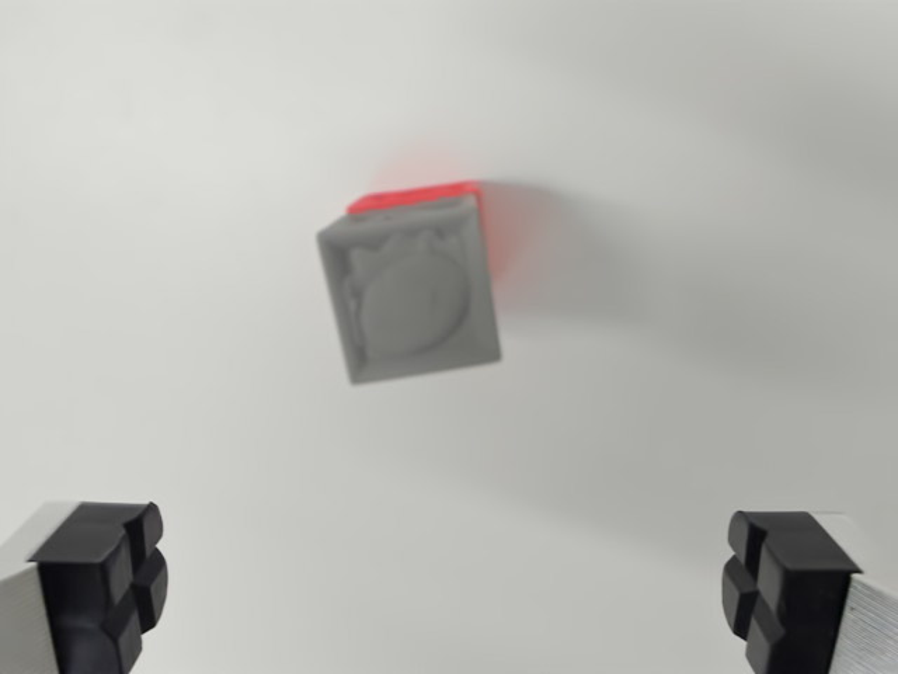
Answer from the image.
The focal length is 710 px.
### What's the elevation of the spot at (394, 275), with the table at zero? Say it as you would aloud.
eleven centimetres

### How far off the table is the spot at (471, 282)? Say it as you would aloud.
eleven centimetres

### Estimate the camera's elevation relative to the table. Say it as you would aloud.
thirty-four centimetres

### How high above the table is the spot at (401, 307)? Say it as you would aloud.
eleven centimetres

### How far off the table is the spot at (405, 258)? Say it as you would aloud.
ten centimetres

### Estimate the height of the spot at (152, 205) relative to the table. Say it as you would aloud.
zero centimetres

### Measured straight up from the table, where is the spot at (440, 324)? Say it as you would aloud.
eleven centimetres

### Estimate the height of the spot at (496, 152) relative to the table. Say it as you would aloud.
zero centimetres

